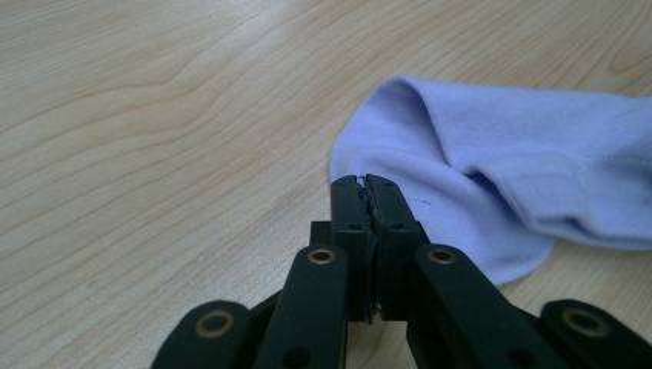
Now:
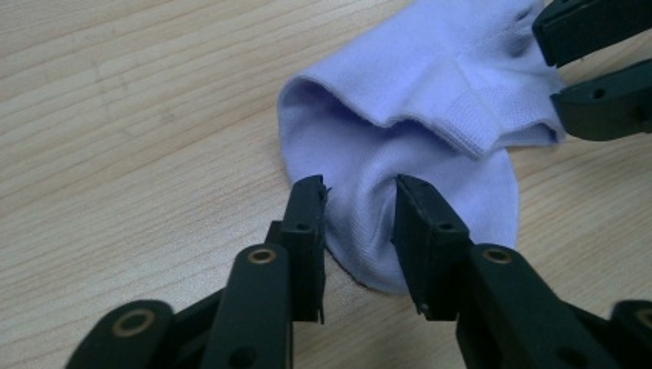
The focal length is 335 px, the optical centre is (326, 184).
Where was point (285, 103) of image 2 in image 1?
moved
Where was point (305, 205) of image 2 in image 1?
on the gripper
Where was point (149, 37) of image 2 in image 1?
out of view
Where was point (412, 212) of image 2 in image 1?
on the gripper
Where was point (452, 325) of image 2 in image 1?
on the gripper
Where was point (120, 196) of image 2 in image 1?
out of view
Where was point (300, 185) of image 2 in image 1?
on the gripper
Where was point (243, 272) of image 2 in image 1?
on the gripper
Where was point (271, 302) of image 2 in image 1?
on the gripper
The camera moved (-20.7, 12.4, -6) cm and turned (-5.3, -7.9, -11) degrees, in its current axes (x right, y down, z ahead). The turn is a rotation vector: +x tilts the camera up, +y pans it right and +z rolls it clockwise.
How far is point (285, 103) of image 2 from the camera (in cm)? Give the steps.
Match in image 1: it moved, so can't triangulate
Estimated depth ≈ 9.4 cm
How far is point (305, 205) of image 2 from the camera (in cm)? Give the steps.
Match in image 1: it moves with the camera, so can't triangulate
Estimated depth ≈ 8.1 cm
